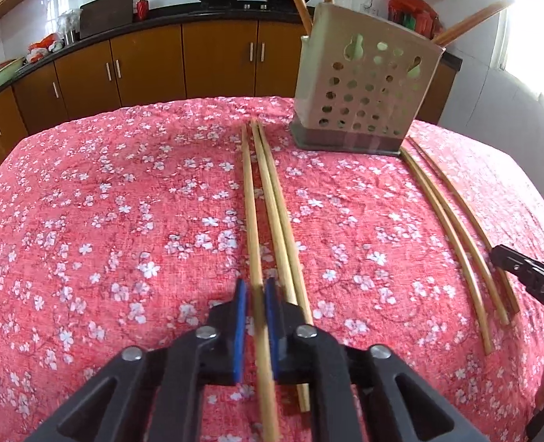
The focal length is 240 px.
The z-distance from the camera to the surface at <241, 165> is 8 inches.
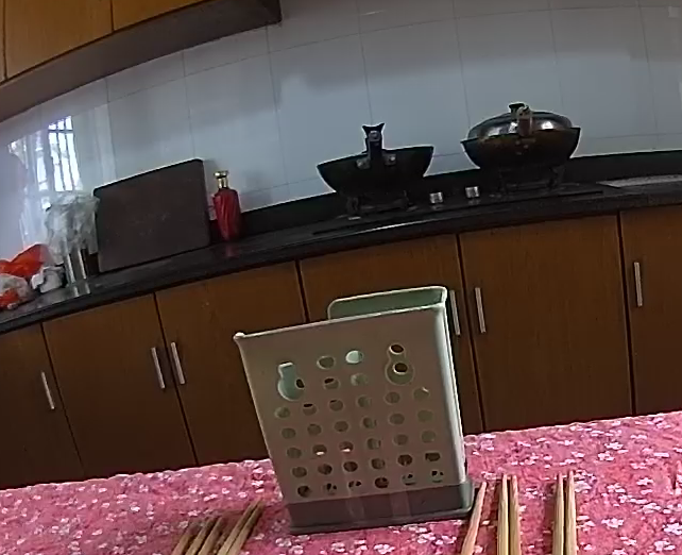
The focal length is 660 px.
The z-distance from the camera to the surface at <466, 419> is 62 inches.
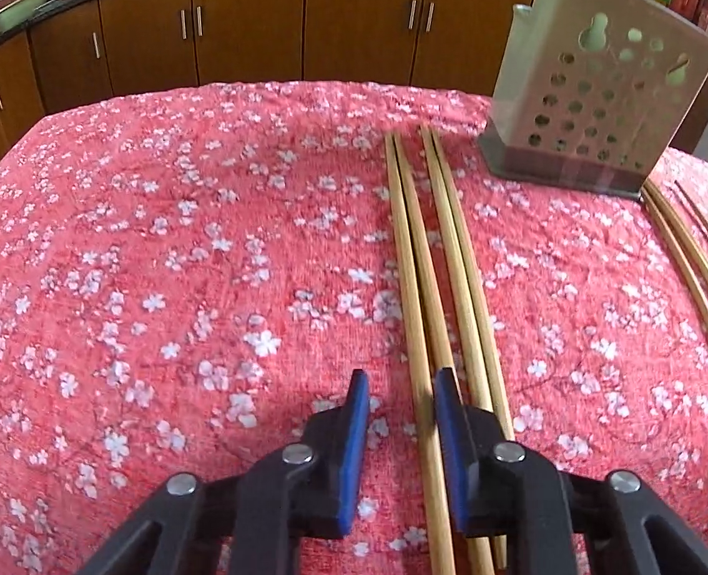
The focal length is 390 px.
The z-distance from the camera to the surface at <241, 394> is 5 inches.
